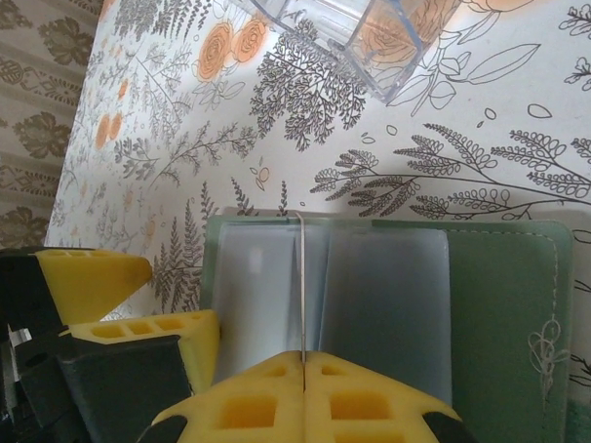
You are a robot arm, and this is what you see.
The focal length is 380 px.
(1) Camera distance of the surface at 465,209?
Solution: 0.115 metres
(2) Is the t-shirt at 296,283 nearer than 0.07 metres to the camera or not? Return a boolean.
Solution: t-shirt not found
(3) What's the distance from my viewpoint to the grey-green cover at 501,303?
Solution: 0.099 metres
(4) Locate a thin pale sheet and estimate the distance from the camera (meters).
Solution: 301,284, 0.135 metres
